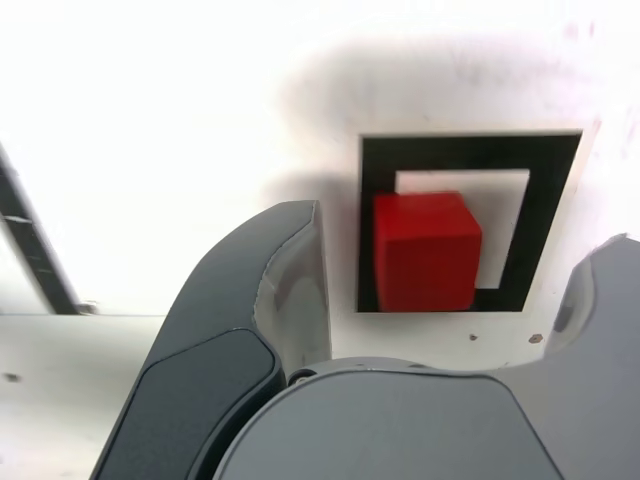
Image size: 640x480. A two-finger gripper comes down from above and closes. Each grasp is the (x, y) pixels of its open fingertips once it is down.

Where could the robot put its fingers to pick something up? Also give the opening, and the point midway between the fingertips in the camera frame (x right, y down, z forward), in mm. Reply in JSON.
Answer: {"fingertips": [[353, 241], [484, 239]], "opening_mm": 64, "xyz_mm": [50, 0, 191]}

